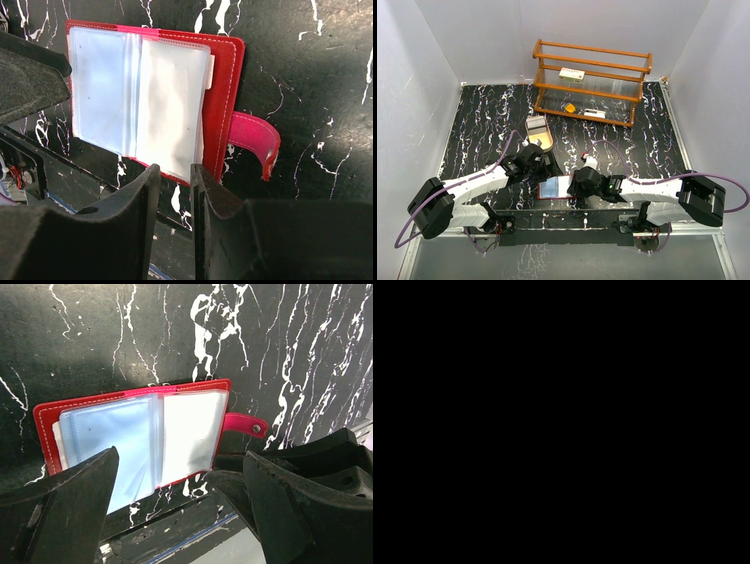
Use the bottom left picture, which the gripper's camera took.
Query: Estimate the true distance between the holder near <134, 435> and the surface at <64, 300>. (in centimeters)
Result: ~9.7 centimeters
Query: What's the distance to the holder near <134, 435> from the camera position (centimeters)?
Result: ~17.5 centimeters
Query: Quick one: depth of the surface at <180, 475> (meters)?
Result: ~0.230 meters
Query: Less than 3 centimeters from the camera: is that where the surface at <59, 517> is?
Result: no
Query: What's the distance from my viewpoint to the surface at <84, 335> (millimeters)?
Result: ~138 millimeters
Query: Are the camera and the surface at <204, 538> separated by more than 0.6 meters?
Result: no
